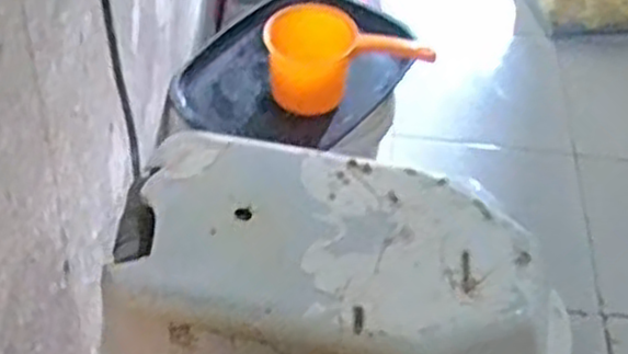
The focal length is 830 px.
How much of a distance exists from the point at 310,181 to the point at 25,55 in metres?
0.284

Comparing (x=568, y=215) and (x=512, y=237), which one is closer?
(x=512, y=237)

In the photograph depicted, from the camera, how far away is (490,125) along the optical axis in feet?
5.972

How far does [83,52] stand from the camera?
0.885 metres

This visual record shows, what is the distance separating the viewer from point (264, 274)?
1.901 ft

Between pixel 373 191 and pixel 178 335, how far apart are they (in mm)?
179

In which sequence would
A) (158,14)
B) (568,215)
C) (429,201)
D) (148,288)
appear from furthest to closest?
(568,215), (158,14), (429,201), (148,288)

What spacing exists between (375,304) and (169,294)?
0.139 m

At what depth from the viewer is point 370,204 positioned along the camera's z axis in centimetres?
62.2

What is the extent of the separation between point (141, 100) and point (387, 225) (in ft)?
1.924

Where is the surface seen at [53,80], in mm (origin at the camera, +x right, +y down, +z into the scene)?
(-253, -93, 800)

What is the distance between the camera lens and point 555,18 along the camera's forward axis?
7.042 ft

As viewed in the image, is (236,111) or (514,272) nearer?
(514,272)

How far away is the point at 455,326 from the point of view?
0.562 meters

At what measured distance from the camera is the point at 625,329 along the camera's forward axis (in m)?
1.449

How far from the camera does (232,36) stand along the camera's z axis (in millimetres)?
1424

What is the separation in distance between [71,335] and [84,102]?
0.830ft

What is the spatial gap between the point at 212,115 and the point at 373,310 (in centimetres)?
77.2

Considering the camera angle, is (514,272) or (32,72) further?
(32,72)

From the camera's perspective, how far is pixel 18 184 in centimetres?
72.8

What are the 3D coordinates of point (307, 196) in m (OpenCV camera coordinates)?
(-0.005, 0.015, 0.625)

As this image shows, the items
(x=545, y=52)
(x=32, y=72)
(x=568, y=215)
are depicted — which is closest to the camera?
(x=32, y=72)

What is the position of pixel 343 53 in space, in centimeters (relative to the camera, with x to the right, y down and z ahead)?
(4.6, -19.1, 126.8)
